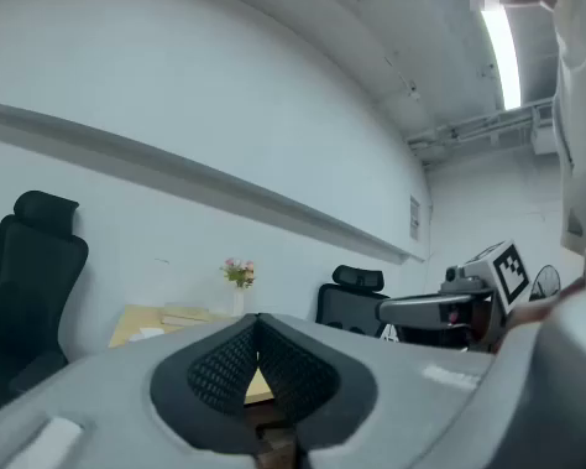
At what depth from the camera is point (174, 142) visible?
0.695 metres

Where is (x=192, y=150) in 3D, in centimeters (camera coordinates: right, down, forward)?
(-46.9, -40.0, 74.8)

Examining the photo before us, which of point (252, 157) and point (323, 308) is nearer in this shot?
point (252, 157)

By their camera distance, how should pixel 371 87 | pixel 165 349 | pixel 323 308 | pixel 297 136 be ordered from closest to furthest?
pixel 165 349, pixel 297 136, pixel 323 308, pixel 371 87

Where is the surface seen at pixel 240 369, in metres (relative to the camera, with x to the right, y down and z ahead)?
(-0.024, 0.068, 0.080)

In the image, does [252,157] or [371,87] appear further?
[371,87]

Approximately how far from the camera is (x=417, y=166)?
2980 mm

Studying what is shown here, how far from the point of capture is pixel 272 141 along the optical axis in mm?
1042

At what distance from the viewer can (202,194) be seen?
0.934 metres

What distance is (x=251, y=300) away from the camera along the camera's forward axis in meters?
1.119

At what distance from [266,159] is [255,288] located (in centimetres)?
79.5

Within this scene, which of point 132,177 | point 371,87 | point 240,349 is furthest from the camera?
point 371,87

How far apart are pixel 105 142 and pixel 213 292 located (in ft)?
3.266

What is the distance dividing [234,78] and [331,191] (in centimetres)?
101.0

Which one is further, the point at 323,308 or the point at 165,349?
the point at 323,308

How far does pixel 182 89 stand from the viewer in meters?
0.697

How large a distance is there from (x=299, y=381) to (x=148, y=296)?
1.024m

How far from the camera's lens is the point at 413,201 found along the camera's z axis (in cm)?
265.1

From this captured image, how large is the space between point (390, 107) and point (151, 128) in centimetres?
285.0

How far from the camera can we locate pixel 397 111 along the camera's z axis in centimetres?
224.2

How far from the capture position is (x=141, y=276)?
73.4cm

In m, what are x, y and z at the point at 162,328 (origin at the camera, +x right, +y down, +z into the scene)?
(-0.531, 0.408, 0.625)

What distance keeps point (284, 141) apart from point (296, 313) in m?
1.203
